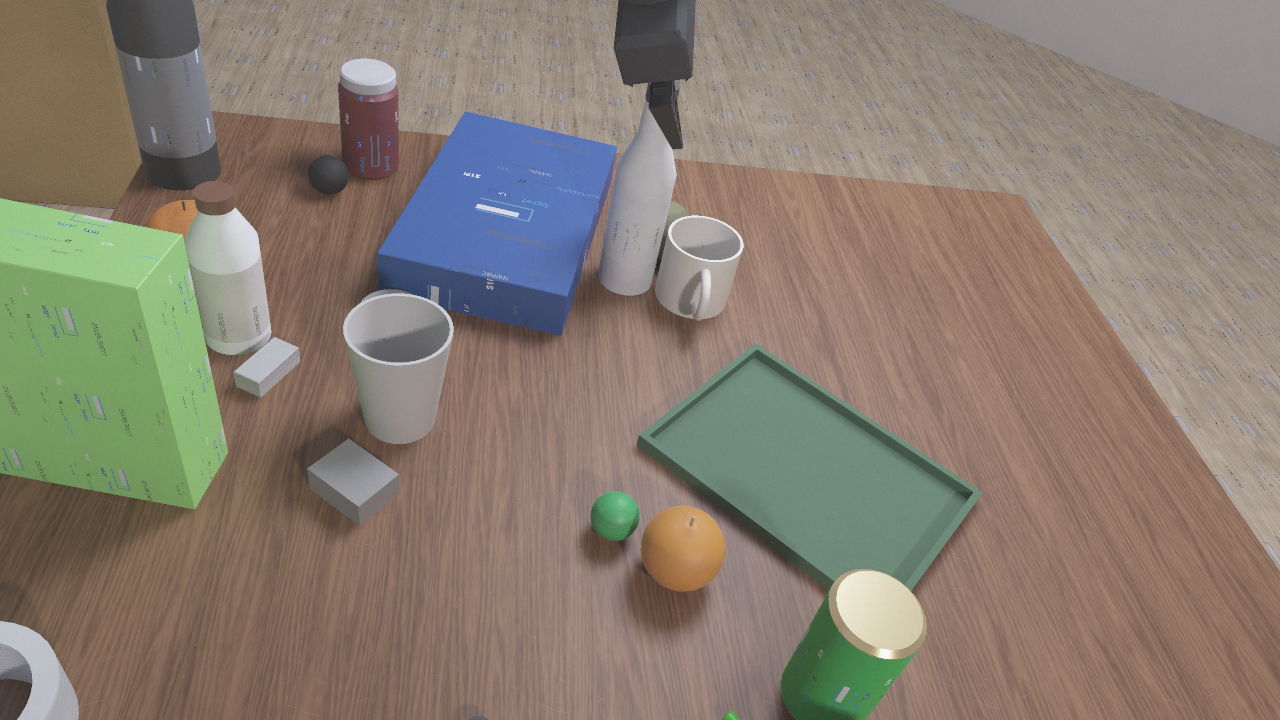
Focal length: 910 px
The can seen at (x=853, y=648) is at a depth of 0.576 meters.
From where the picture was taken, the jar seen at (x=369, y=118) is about 0.989 meters away.
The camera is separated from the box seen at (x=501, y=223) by 0.943 meters.
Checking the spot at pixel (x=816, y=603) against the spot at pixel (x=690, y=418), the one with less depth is the spot at pixel (x=816, y=603).
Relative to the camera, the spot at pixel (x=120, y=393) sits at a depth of 0.616 meters.
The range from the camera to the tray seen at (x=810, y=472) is 0.832 meters.
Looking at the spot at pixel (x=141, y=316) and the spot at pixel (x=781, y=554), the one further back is the spot at pixel (x=781, y=554).
